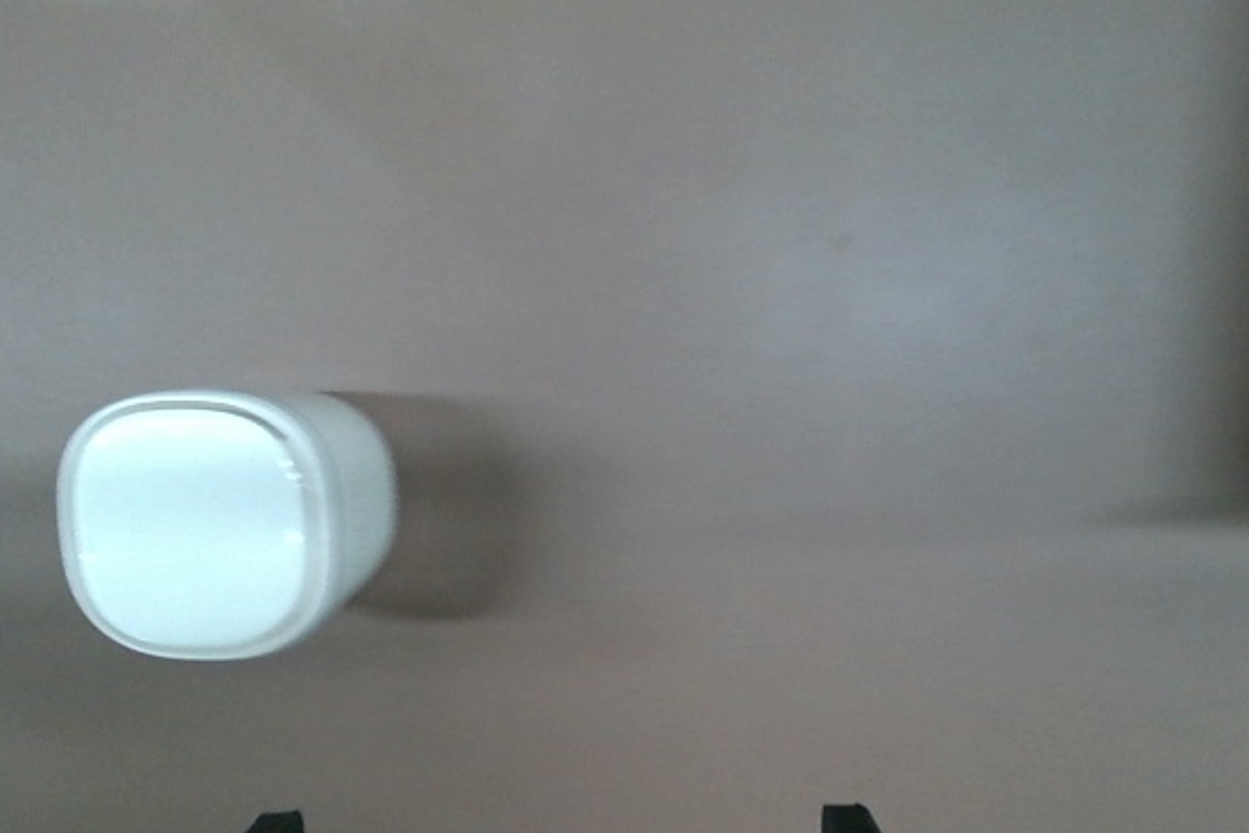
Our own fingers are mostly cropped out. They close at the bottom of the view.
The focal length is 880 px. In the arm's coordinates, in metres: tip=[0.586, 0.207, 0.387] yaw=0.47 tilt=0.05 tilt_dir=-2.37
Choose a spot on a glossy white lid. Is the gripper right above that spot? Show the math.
Glossy white lid: at (193, 492)
Going straight down, the gripper lands at: (647, 495)
Error right in the picture ≈ -0.207 m
Error up in the picture ≈ 0.023 m
Picture right, in the arm's axes = (cos(yaw), sin(yaw)) = (cos(0.47), sin(0.47)) = (0.892, 0.453)
Picture up, in the arm's axes = (-sin(yaw), cos(yaw)) = (-0.453, 0.892)
Move = error right × picture right + error up × picture up = -0.207 × (0.892, 0.453) + 0.023 × (-0.453, 0.892) = (-0.195, -0.073) m
Target = tip + move = (0.586, 0.207) + (-0.195, -0.073) = (0.391, 0.134) m
Length of the move = √((-0.195)² + (-0.073)²) = 0.208 m
Lined up (within 0.02 m)? 0.208 ≥ 0.02, so no
